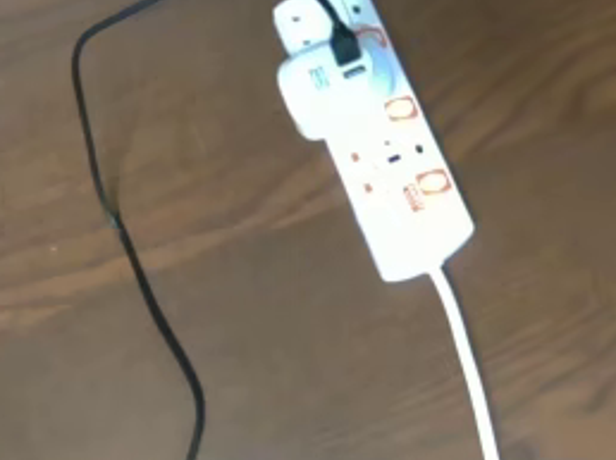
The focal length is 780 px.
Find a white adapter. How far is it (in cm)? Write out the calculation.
Position in the image: (349, 101)
Edges: (330, 149), (419, 107)
Span in the image = sqrt((419 - 330)^2 + (149 - 107)^2) = 98 px
Physical span: about 6.4 cm
Depth = focal length * physical span / span in the image = 780 * 6.4 / 98 = 50.9 cm
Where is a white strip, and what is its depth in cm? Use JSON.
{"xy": [440, 277], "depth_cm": 49.1}
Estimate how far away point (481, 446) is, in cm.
47.1
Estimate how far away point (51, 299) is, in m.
0.527
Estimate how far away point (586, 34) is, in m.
0.520
